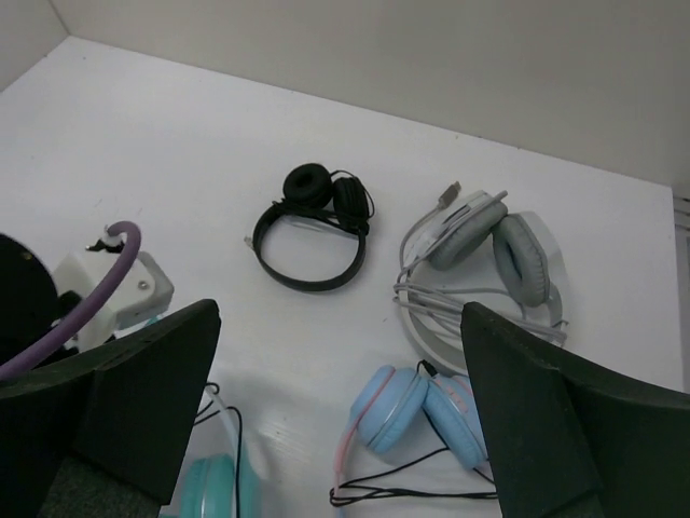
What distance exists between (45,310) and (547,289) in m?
0.46

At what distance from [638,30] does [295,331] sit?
53.3cm

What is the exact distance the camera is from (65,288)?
255 millimetres

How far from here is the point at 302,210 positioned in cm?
57.0

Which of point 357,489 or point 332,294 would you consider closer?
point 357,489

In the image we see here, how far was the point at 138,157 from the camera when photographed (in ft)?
2.13

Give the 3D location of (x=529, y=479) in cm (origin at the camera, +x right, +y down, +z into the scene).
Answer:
(3.8, 4.8, 9.0)

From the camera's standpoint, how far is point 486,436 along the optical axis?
120 millimetres

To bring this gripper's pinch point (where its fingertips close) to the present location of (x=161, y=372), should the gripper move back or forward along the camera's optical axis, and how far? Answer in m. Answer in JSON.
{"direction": "back", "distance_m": 0.044}

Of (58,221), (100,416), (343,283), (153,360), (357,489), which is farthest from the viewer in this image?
(58,221)

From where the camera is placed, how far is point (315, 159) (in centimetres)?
65.3

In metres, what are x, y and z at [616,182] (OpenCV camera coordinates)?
(0.400, -0.112, 0.641)

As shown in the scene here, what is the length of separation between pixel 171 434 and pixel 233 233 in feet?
1.60

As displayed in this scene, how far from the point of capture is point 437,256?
1.630 ft

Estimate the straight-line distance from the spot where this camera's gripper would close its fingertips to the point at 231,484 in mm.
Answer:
248

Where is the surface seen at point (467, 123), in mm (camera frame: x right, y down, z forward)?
(179, -210, 671)

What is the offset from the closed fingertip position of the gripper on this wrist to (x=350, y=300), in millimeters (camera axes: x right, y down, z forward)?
(1, 37, 382)

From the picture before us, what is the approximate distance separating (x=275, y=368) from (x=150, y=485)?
0.39m

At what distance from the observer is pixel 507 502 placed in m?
0.10

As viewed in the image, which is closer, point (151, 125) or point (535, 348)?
point (535, 348)

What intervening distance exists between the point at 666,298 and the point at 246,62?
72.6cm

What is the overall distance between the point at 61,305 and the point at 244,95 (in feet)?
1.90

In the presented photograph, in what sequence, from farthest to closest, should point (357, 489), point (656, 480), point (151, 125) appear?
1. point (151, 125)
2. point (357, 489)
3. point (656, 480)

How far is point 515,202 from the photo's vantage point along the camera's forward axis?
0.62m

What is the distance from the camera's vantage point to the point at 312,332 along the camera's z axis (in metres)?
0.51

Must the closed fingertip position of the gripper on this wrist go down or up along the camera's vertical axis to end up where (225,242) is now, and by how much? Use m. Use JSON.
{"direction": "up", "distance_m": 0.038}

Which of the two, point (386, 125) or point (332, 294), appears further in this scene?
point (386, 125)
